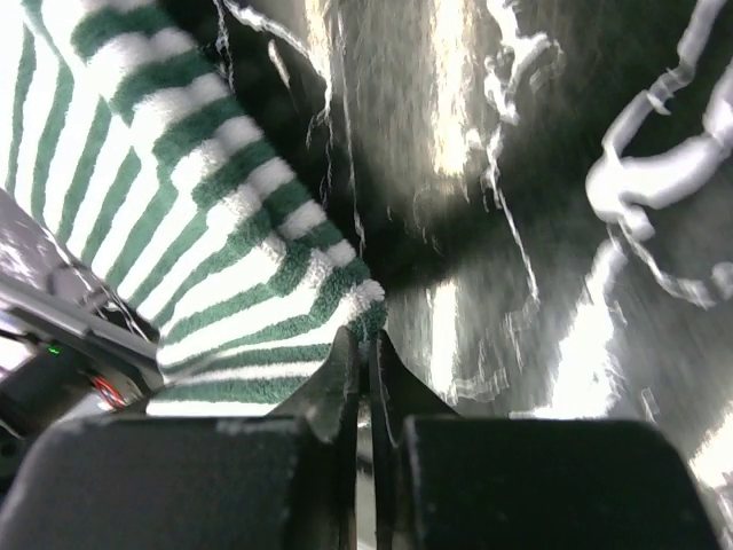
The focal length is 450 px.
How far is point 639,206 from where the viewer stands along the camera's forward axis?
0.347ft

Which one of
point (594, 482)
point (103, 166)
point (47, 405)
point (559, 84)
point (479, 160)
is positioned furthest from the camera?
point (47, 405)

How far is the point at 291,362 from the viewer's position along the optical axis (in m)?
0.162

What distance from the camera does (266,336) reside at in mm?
169

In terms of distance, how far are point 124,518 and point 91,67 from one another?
0.135 m

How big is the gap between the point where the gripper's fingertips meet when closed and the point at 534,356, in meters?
0.058

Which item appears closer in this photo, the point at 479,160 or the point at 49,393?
the point at 479,160

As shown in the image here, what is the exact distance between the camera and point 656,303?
0.119 m

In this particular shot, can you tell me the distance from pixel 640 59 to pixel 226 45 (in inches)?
4.38

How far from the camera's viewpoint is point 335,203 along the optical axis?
15.3 cm

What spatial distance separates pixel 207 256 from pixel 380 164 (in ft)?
0.262

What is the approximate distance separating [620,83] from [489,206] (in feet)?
0.141

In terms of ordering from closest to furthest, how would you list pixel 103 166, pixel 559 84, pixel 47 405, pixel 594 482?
pixel 594 482 < pixel 559 84 < pixel 103 166 < pixel 47 405

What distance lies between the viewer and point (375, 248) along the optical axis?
0.157 m

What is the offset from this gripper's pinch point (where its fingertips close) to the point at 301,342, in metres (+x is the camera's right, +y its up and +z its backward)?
(-0.023, -0.002, -0.009)

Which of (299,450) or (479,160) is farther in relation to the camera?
(479,160)

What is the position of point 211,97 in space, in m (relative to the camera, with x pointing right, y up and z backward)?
(-0.047, 0.054, -0.132)

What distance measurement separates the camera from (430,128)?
0.393 ft

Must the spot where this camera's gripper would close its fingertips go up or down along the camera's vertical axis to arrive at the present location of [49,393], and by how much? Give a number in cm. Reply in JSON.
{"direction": "down", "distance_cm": 8.0}

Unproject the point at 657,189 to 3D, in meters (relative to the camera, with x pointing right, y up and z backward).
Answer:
(0.066, 0.021, -0.102)

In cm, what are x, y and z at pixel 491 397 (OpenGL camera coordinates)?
(4.8, -4.6, -17.6)

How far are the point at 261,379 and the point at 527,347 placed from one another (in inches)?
3.84

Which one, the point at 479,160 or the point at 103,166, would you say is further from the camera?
the point at 103,166

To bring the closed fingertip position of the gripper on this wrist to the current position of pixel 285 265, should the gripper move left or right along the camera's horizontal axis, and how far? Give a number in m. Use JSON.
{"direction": "left", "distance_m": 0.024}

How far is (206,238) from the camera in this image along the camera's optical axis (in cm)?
16.8

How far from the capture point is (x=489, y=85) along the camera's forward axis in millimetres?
106

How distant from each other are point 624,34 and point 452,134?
43mm
